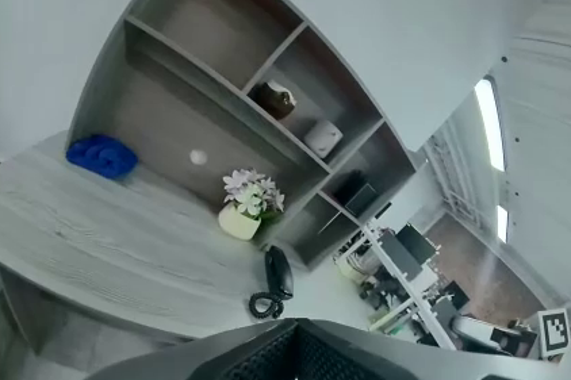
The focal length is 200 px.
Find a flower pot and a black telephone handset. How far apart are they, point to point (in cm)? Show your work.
Flower pot: at (237, 225), depth ≈ 60.1 cm
Black telephone handset: at (280, 280), depth ≈ 53.1 cm
Offset in the image plane ≈ 19.8 cm
Depth offset = 60.1 − 53.1 = 7.0 cm
Distance = √(offset in the image plane² + depth offset²) = √(19.8² + 7.0²) = 21.0 cm
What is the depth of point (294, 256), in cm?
81.0
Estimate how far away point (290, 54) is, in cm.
46.8
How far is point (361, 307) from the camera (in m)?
2.836
